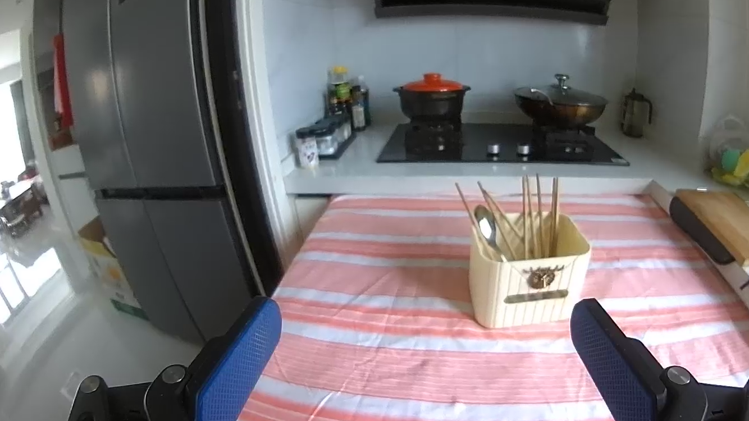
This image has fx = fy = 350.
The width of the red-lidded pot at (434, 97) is 19.8 centimeters.
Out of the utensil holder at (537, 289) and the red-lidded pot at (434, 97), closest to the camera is the utensil holder.
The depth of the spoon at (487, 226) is 51.7 centimeters.
